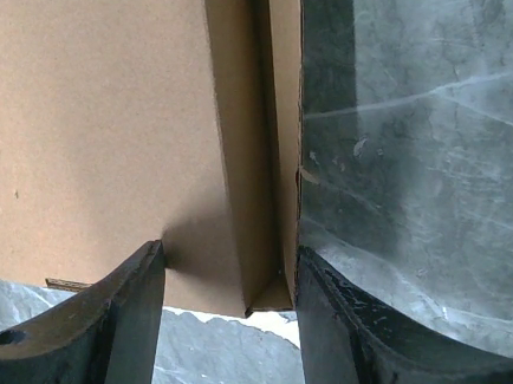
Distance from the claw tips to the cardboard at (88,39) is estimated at 8 cm.
